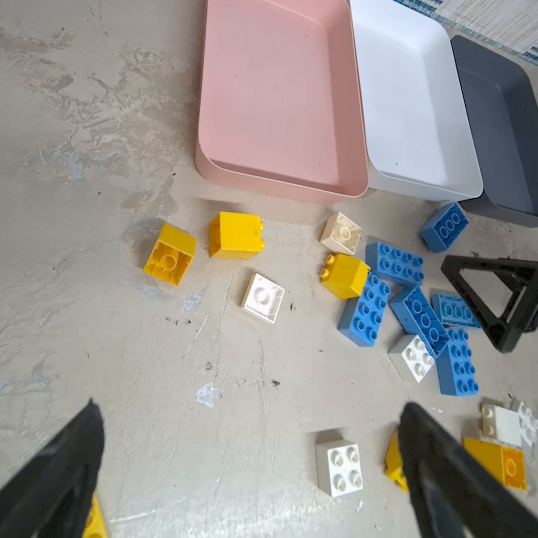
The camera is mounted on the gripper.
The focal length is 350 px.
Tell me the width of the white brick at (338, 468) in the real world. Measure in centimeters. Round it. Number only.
4
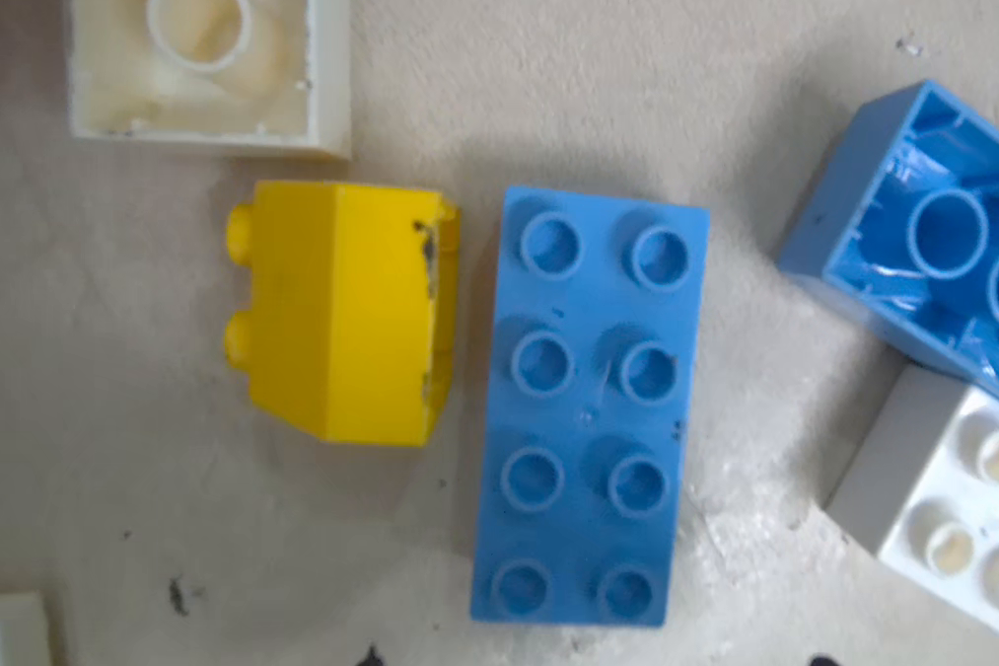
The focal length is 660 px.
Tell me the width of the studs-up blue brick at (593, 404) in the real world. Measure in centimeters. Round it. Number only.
3
